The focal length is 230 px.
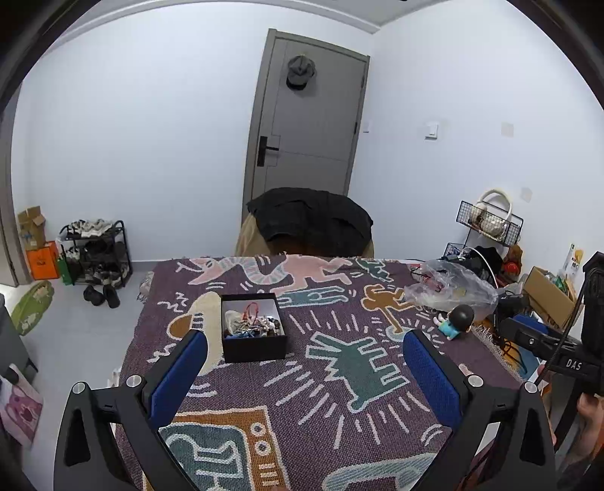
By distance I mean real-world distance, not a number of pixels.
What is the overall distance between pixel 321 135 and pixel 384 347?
1708 millimetres

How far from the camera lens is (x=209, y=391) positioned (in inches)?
11.27

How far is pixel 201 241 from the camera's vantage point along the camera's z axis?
1779 mm

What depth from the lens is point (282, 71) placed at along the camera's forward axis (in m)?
1.294

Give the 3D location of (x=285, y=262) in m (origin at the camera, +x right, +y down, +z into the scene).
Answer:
(-0.052, -0.001, 0.642)

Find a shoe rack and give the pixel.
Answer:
(95, 252)

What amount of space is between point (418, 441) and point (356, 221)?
2.522 feet

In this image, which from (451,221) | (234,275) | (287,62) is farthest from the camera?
(287,62)

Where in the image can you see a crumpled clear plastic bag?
(451,286)

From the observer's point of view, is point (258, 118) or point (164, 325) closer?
point (164, 325)

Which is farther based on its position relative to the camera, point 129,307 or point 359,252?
point 129,307

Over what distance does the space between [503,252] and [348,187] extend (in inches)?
57.51

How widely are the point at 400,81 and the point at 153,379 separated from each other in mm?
1829

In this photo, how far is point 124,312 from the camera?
125.1 cm

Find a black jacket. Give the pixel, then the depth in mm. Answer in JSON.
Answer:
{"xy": [310, 221], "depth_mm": 854}

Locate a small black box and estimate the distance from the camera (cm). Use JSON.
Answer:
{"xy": [254, 328], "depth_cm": 36.8}

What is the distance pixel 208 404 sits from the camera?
0.868 feet

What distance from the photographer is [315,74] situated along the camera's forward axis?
1373mm

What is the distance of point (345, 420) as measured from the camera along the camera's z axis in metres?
0.277

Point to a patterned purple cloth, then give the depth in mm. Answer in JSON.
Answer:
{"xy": [325, 382], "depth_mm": 341}

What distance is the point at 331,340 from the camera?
42.7 cm

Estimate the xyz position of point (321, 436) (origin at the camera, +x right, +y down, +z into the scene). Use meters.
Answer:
(0.024, 0.236, 0.252)
